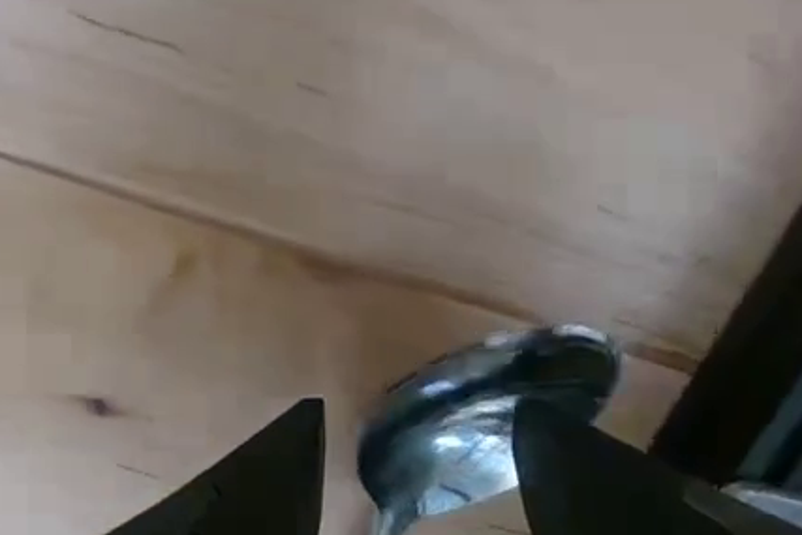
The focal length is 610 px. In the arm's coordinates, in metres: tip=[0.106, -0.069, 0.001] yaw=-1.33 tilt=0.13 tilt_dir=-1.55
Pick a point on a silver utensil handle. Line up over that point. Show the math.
Silver utensil handle: pixel (397, 519)
Going straight down, the gripper lands at: (411, 396)
Offset right in the image ≈ -0.001 m
Offset up in the image ≈ -0.031 m
Image right, in the arm's axes = (cos(yaw), sin(yaw)) = (cos(-1.33), sin(-1.33)) = (0.238, -0.971)
Image up, in the arm's axes = (-sin(yaw), cos(yaw)) = (0.971, 0.238)
Move = offset right × image right + offset up × image up = -0.001 × (0.238, -0.971) + (-0.031) × (0.971, 0.238) = (-0.030, -0.006) m
Goal = tip + move = (0.106, -0.069) + (-0.030, -0.006) = (0.076, -0.075) m
Length of the move = √((-0.030)² + (-0.006)²) = 0.031 m
Lined up before the move (within 0.02 m)? 0.031 ≥ 0.02, so no
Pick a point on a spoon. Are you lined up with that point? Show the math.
Spoon: pixel (434, 455)
Going straight down, the gripper lands at: (411, 396)
Offset right in the image ≈ 0.005 m
Offset up in the image ≈ -0.013 m
Image right, in the arm's axes = (cos(yaw), sin(yaw)) = (cos(-1.33), sin(-1.33)) = (0.238, -0.971)
Image up, in the arm's axes = (-sin(yaw), cos(yaw)) = (0.971, 0.238)
Move = offset right × image right + offset up × image up = 0.005 × (0.238, -0.971) + (-0.013) × (0.971, 0.238) = (-0.011, -0.008) m
Goal = tip + move = (0.106, -0.069) + (-0.011, -0.008) = (0.095, -0.077) m
Length of the move = √((-0.011)² + (-0.008)²) = 0.014 m
Lined up (within 0.02 m)? 0.014 < 0.02, so yes
